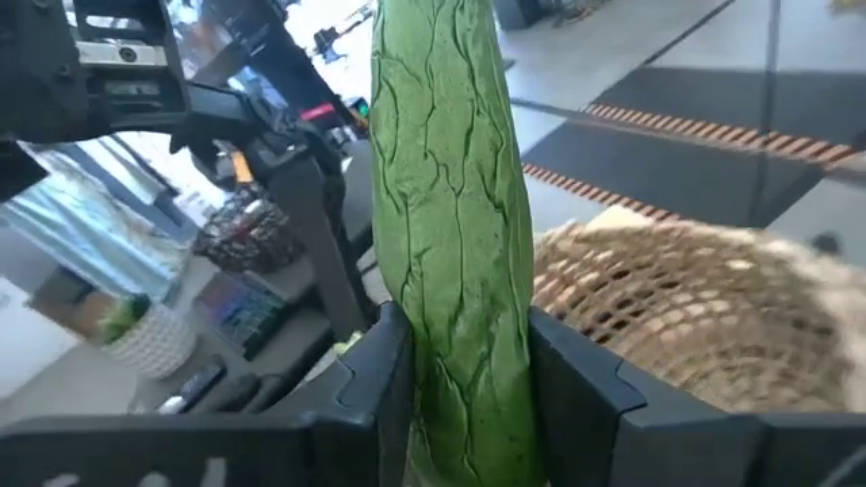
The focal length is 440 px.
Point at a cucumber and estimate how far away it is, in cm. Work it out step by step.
Pixel: (452, 225)
Edge pixels: (376, 247), (531, 239)
Size in the image = sqrt((531 - 376)^2 + (247 - 239)^2) = 155 px
Physical size: about 3.6 cm
Distance from the camera = focal length * physical size / size in the image = 440 * 3.6 / 155 = 10.2 cm
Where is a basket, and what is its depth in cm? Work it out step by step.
Pixel: (154, 349)
Edge pixels: (134, 326), (177, 369)
Size in the image = sqrt((177 - 134)^2 + (369 - 326)^2) = 61 px
Physical size: about 12.4 cm
Distance from the camera = focal length * physical size / size in the image = 440 * 12.4 / 61 = 89.4 cm
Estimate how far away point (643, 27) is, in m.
3.058
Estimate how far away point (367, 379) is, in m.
0.067
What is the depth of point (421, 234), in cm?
9.7
